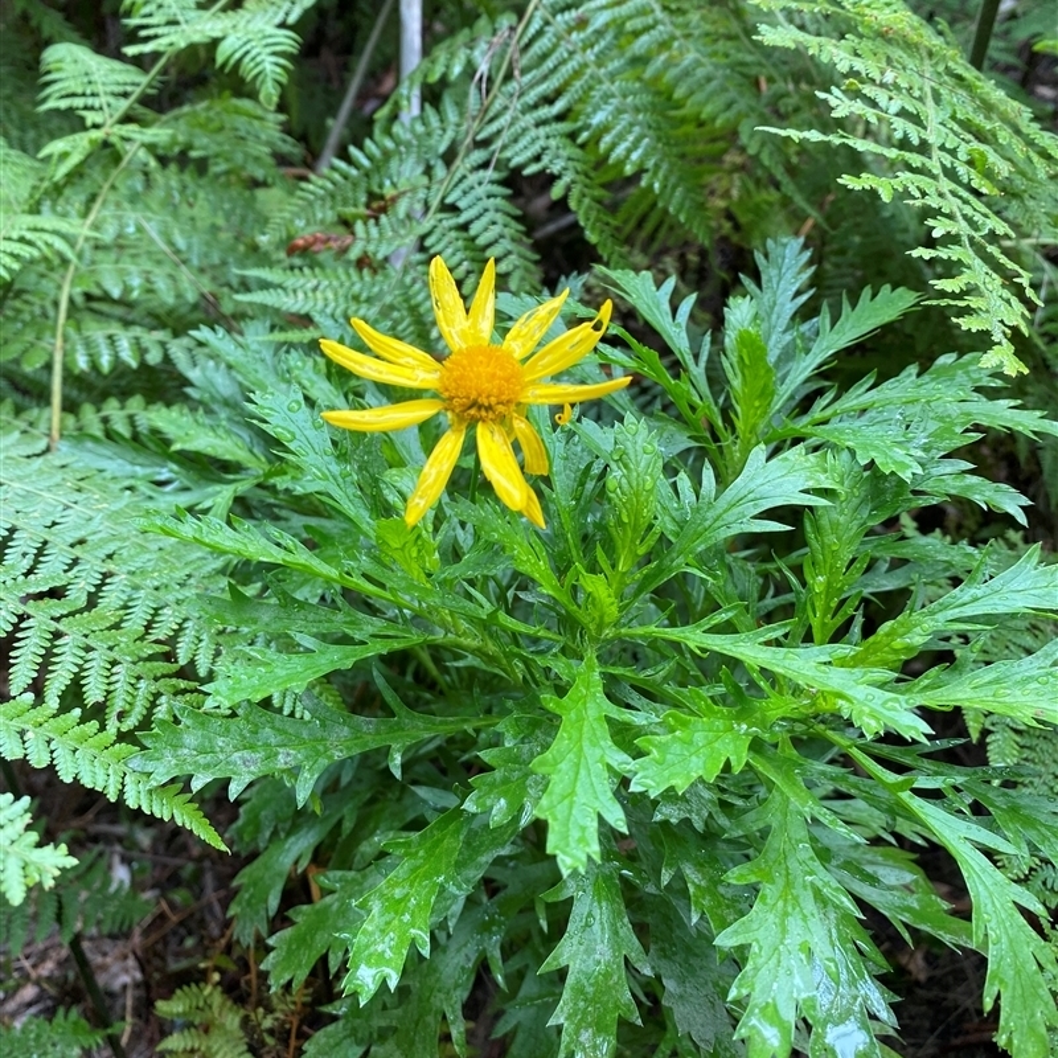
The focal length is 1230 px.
Q1. Estimate the distance from the camera to the orange flower center. Answer in millimetres.
A1. 226

Q2. What is the range offset of the point at column 255, row 832 behind the yellow petal at column 385, row 415 (millimetres)?
A2. 66

Q3. From the viewpoint of this shot, is the green lobed leaf at column 278, row 742 under 100 mm away?
A3. No.

Q4. Do you think the point at column 854, row 217 or the point at column 451, row 845 is closer to the camera?
A4. point at column 451, row 845

Q5. How far apart, point to point, are the green lobed leaf at column 278, row 742 and the yellow petal at column 385, row 415 (millimetres)?
A5. 66

